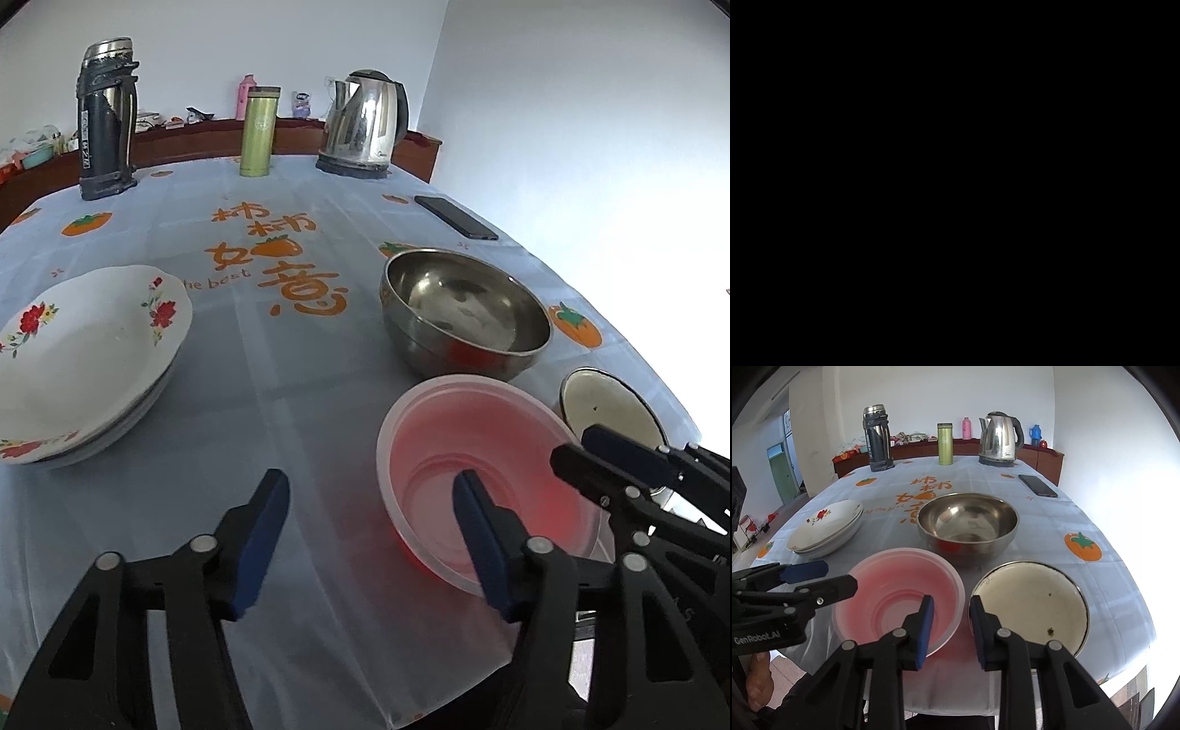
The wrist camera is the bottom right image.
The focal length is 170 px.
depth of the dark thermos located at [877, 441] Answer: ~56.8 centimetres
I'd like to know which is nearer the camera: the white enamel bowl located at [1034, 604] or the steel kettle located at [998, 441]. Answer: The white enamel bowl
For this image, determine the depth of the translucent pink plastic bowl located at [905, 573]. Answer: ~17.1 centimetres
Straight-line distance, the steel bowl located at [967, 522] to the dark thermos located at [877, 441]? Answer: ~65.3 centimetres
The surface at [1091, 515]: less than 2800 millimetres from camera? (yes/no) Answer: Yes
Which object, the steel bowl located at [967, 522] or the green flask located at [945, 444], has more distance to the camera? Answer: The green flask
